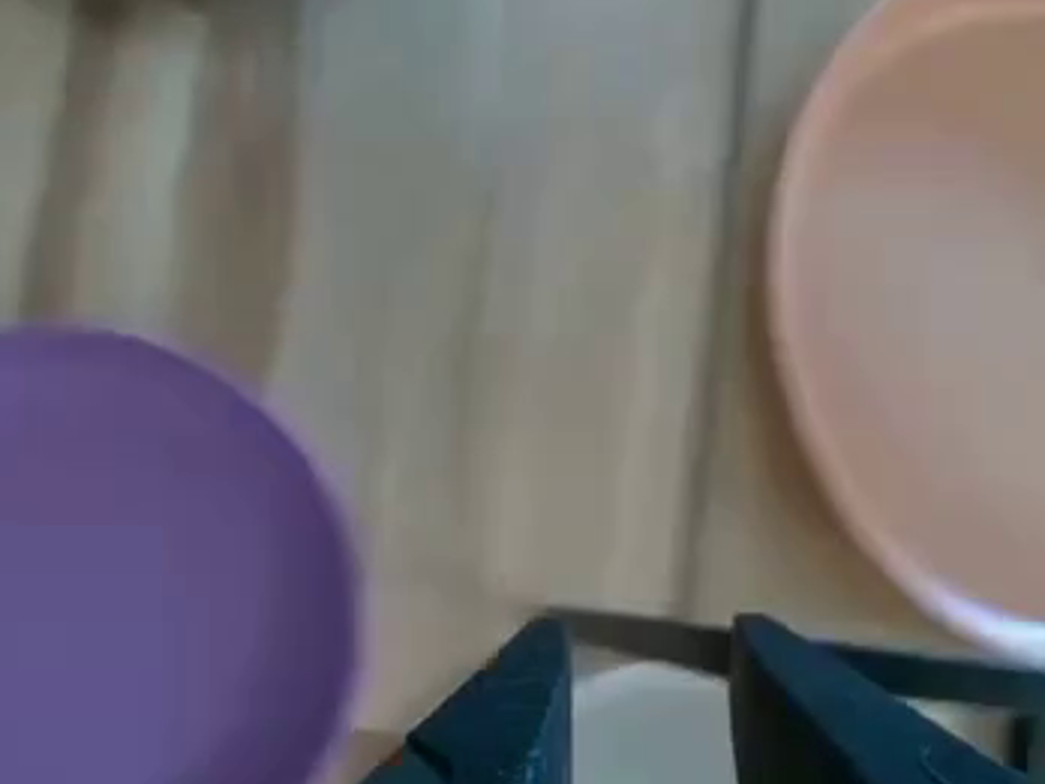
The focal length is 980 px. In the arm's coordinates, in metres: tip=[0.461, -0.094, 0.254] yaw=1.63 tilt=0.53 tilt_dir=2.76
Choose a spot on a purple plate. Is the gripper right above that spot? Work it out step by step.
Purple plate: pixel (16, 641)
Going straight down, the gripper lands at: (423, 618)
Offset right in the picture ≈ -0.135 m
Offset up in the picture ≈ -0.008 m
Picture right, in the arm's axes = (cos(yaw), sin(yaw)) = (cos(1.63), sin(1.63)) = (-0.059, 0.998)
Picture up, in the arm's axes = (-sin(yaw), cos(yaw)) = (-0.998, -0.059)
Move = offset right · picture right + offset up · picture up = -0.135 · (-0.059, 0.998) + (-0.008) · (-0.998, -0.059) = (0.016, -0.134) m
Target = tip + move = (0.461, -0.094) + (0.016, -0.134) = (0.477, -0.228) m
Length of the move = √(0.016² + (-0.134)²) = 0.135 m
Lined up (within 0.02 m)? 0.135 ≥ 0.02, so no
